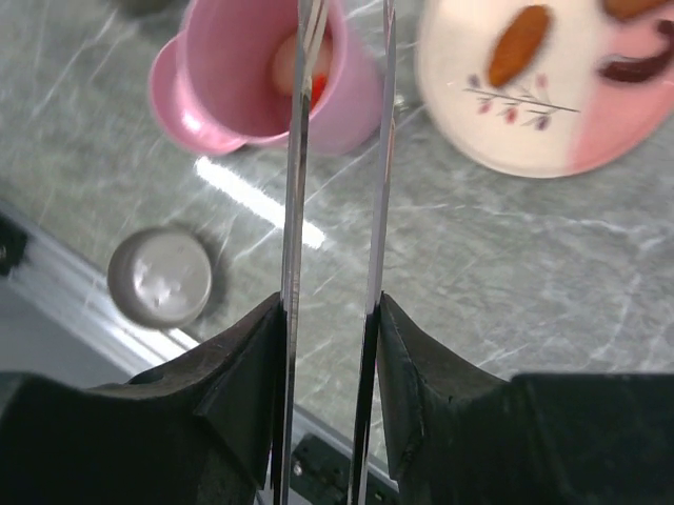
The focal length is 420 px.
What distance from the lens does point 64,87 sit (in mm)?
457

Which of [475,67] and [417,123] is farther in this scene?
[417,123]

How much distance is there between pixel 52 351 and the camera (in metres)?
0.523

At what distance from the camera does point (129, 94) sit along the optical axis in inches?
17.29

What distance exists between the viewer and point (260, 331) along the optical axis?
0.105 meters

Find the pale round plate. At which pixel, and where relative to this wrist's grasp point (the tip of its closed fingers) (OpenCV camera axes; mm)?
(632, 138), offset (235, -108, 179)

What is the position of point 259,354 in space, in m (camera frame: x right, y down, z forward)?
(-0.021, 0.025, 0.101)

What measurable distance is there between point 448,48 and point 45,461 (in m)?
0.387

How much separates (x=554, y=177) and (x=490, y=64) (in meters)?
0.111

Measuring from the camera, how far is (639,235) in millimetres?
349

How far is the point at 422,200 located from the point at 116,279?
1.086 ft

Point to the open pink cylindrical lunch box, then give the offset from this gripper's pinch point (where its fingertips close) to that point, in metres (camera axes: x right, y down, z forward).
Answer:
(237,85), offset (-0.074, -0.140, 0.154)

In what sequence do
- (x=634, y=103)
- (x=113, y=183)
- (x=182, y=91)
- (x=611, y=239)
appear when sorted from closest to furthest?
(x=634, y=103) → (x=611, y=239) → (x=182, y=91) → (x=113, y=183)

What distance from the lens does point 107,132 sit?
0.453 m

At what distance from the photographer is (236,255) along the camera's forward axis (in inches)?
17.33

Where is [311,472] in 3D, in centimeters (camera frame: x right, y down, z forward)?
(-3.7, 24.6, 45.4)

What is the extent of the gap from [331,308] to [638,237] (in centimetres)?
28.4

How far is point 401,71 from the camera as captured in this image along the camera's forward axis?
1.221 feet

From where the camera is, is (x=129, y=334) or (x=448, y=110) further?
(x=129, y=334)
